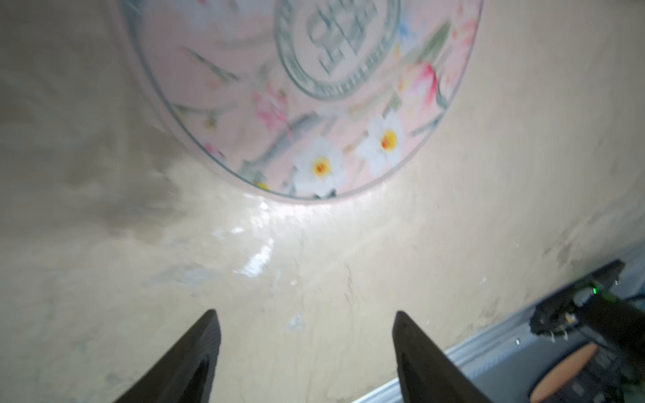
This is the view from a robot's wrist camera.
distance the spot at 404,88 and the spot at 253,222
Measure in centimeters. 11.3 cm
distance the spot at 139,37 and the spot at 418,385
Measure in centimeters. 15.6 cm
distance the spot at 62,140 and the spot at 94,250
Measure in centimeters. 5.1 cm
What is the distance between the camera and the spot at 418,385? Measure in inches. 3.1 in
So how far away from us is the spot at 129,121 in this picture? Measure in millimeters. 95 mm
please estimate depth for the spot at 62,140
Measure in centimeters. 9.0 cm
